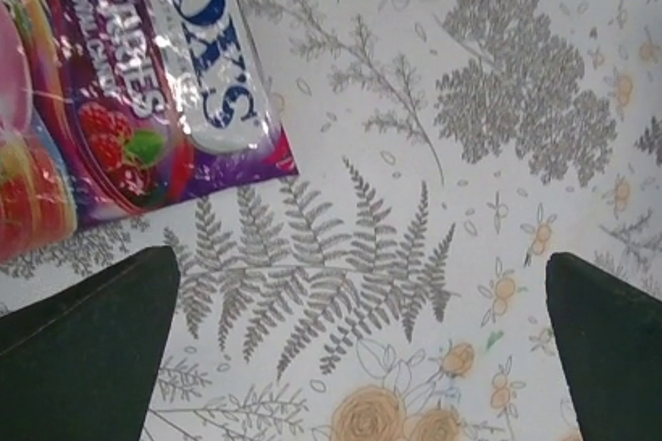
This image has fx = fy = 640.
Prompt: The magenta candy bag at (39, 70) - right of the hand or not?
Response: No

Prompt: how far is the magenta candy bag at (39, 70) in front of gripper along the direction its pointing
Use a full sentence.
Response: The forward distance from the fingertips along the gripper's pointing direction to the magenta candy bag at (39, 70) is 2.8 inches.

